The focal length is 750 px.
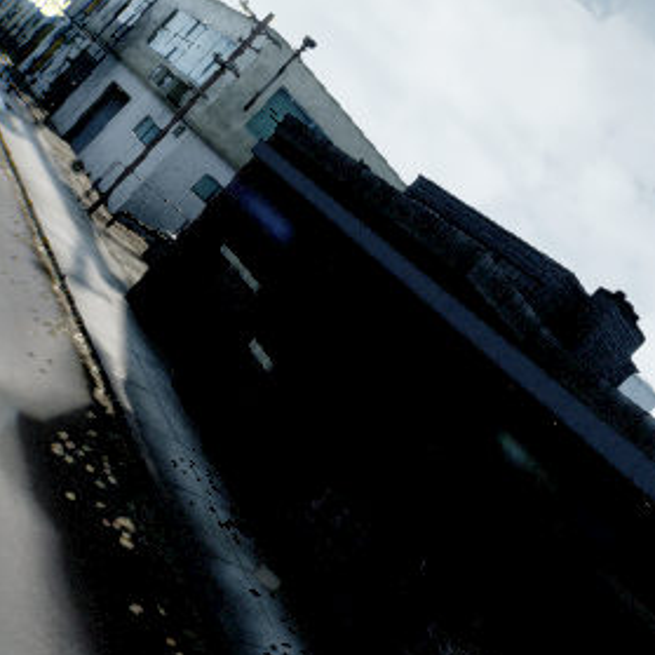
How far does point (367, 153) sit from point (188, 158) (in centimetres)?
825

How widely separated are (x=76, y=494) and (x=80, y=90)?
3485 centimetres

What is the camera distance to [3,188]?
77.3 ft

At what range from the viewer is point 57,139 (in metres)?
38.4

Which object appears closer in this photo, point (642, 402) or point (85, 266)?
point (85, 266)

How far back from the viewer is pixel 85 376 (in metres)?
15.9

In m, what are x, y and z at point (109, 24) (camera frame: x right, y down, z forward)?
(-11.22, -15.96, 41.87)

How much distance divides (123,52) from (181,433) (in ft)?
97.4

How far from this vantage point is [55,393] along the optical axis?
1414 centimetres

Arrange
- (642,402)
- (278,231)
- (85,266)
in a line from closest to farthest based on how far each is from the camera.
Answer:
(278,231) < (85,266) < (642,402)

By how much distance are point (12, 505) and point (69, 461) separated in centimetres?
211

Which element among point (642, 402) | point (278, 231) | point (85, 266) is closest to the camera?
point (278, 231)

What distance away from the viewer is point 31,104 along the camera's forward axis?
1643 inches

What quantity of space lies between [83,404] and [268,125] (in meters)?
20.8

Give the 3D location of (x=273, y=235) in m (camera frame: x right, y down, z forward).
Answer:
(-1.25, -2.31, 19.61)

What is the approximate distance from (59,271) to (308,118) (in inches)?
643

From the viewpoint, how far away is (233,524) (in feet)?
47.5

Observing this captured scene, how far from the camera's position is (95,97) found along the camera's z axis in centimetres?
3999

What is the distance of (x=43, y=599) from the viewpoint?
909 centimetres

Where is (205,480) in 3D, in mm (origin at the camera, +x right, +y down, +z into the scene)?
(-2350, 3092, 15370)

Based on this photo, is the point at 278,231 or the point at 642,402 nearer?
the point at 278,231

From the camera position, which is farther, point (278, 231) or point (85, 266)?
point (85, 266)

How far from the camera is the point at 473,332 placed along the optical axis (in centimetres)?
1209
